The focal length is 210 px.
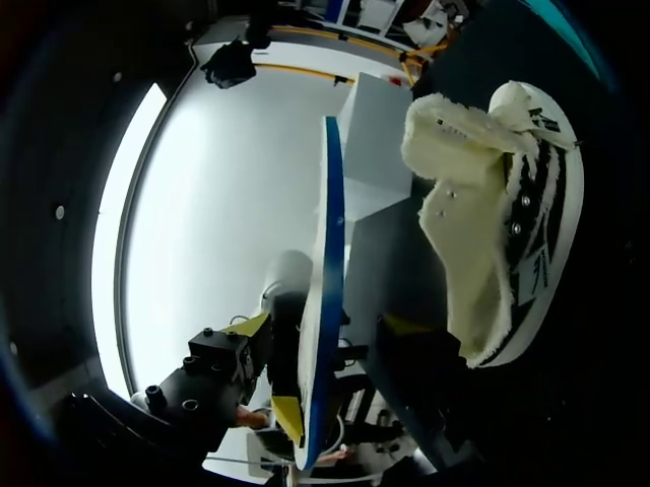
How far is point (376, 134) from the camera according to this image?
1.228 ft

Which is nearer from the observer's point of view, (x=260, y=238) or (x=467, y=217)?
(x=467, y=217)

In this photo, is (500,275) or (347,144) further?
(347,144)

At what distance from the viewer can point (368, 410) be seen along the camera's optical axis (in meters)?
1.482

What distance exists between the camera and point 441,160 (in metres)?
0.134

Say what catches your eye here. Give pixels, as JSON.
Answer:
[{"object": "shoe", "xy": [498, 203]}, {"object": "insole", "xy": [327, 305]}]

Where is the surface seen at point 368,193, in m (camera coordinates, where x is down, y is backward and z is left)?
(-0.097, -0.422, -0.084)

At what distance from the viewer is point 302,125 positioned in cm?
157.7

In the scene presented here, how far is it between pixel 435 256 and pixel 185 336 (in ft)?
6.176

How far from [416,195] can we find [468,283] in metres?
0.247

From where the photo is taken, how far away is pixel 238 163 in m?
1.503

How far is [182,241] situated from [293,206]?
0.935 m

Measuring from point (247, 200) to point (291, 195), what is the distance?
340 mm

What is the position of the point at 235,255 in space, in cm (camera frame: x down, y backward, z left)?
(10.4, -148.6, 67.3)

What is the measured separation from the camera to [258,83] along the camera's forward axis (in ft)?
5.024

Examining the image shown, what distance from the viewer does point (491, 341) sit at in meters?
0.113

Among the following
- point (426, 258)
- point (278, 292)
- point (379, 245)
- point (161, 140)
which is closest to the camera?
point (278, 292)

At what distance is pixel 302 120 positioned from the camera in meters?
1.577
